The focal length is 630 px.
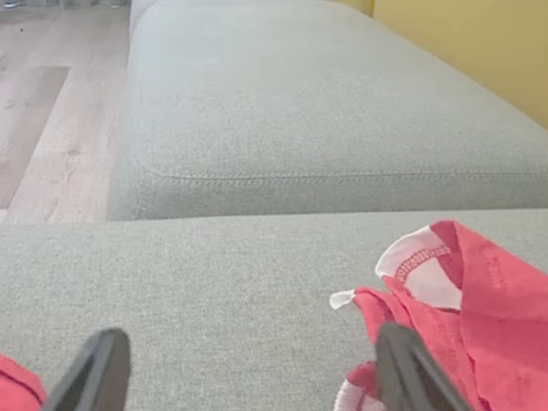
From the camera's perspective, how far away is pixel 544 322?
25.4 centimetres

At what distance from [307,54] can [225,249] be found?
0.64 meters

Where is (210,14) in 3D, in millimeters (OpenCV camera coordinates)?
(-128, -376, 1299)

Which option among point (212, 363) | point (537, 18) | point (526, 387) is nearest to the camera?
point (526, 387)

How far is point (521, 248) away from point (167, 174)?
370 mm

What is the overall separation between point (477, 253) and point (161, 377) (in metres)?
0.16

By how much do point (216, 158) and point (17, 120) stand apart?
1.32 m

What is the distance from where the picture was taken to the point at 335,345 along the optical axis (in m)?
0.33

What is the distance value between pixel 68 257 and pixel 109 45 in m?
2.48

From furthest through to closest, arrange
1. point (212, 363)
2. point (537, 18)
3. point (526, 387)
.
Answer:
point (537, 18)
point (212, 363)
point (526, 387)

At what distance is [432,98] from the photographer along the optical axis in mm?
845

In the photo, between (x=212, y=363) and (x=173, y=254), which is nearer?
(x=212, y=363)

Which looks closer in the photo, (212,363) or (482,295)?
(482,295)

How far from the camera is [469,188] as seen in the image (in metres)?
0.71

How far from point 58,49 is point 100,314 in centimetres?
253.8

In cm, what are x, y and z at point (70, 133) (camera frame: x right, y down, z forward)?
(-55.7, -19.6, 173.2)

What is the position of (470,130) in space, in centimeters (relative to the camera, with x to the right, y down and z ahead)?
(23.2, -8.6, 76.5)

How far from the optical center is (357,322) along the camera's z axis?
35.2 cm

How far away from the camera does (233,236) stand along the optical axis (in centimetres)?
46.3

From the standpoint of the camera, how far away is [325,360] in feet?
1.06

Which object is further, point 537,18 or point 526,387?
point 537,18

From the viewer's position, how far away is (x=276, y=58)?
992 millimetres

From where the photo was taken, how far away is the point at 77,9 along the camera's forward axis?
138.09 inches
